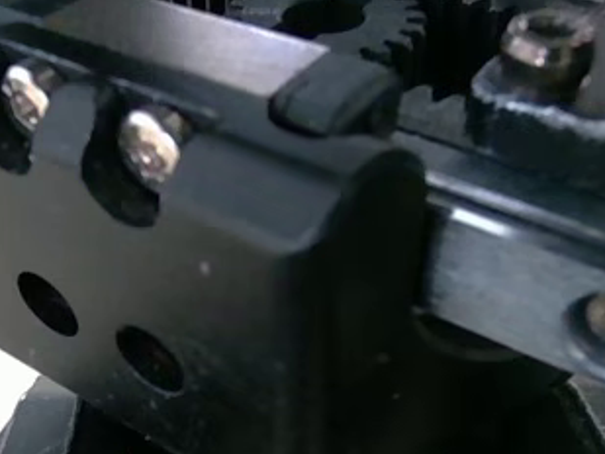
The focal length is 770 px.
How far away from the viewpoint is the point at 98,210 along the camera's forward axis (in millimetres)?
49

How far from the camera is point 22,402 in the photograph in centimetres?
6.8

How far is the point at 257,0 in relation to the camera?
0.064 m

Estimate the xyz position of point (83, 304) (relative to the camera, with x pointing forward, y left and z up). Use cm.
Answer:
(5.4, 1.6, -0.5)

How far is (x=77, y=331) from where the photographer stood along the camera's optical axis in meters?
0.056

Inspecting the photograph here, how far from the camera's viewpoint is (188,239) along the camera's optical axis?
4.6cm

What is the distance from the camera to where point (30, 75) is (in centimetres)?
4.9

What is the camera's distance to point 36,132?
49mm

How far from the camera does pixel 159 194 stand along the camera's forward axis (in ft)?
0.150

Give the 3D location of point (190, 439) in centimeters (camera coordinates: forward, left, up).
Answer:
(5.5, 0.8, -1.5)

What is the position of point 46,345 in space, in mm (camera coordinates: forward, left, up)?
(59, 20, -9)

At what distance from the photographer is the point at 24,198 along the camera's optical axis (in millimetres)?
52
